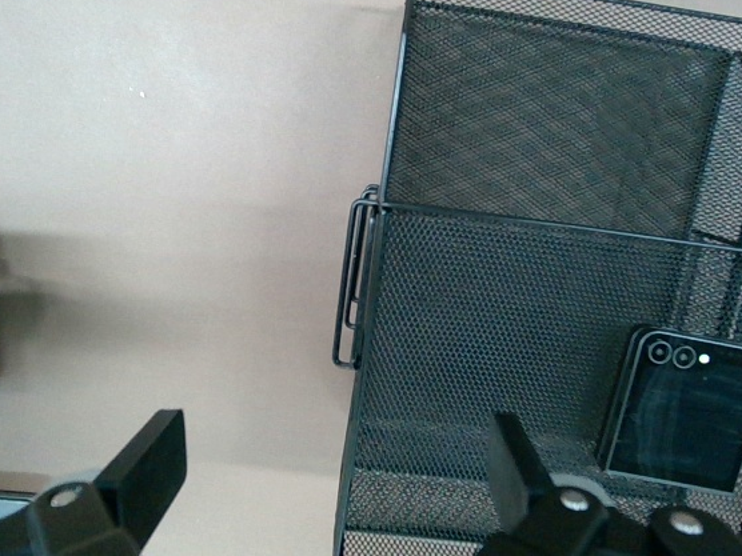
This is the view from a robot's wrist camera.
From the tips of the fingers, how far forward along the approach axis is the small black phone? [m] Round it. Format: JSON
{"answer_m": 0.10}

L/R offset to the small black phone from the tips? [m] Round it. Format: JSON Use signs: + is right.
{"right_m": 0.17}

